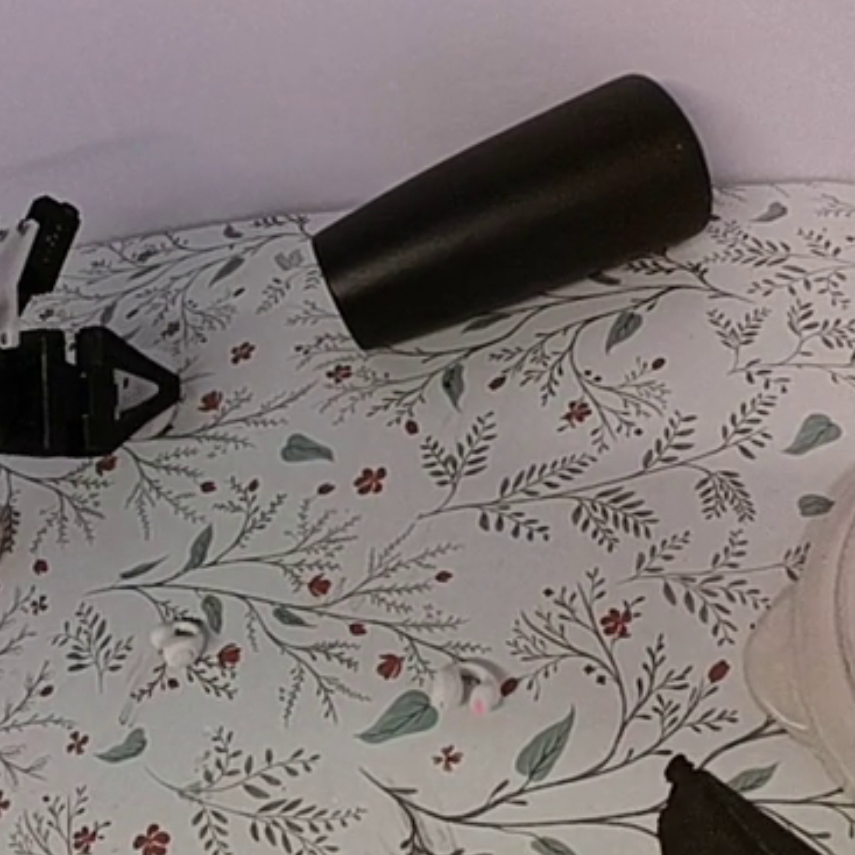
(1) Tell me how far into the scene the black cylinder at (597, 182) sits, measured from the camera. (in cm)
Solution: 37.0
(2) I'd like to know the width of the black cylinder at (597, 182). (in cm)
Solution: 8.4
